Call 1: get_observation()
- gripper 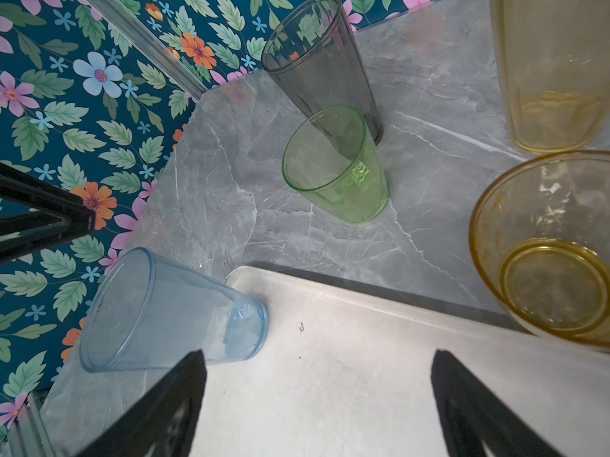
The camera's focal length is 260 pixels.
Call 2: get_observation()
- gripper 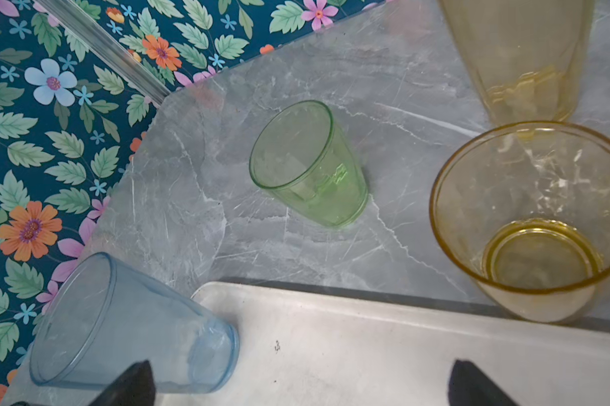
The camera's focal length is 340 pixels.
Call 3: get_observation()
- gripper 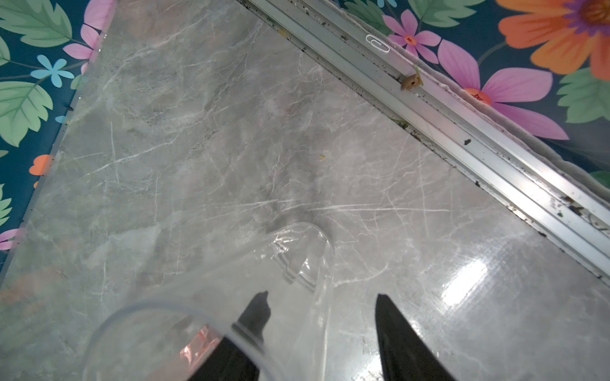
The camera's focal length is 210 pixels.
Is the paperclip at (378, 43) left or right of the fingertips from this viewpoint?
right
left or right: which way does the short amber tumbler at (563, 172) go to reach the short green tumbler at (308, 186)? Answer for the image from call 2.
left
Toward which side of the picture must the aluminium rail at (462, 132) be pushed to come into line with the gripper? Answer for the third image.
left
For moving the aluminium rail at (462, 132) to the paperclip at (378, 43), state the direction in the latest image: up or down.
up
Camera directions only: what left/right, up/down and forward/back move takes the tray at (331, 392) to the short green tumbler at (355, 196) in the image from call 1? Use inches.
right by 0.8, then up by 6.2, then forward by 0.2
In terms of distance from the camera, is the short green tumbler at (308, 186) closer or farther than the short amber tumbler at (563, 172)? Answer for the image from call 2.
farther
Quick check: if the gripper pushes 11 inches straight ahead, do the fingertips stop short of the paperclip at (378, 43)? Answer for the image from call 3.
no
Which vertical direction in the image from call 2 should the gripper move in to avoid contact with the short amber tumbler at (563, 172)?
down
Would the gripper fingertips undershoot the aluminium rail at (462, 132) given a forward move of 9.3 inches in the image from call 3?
no
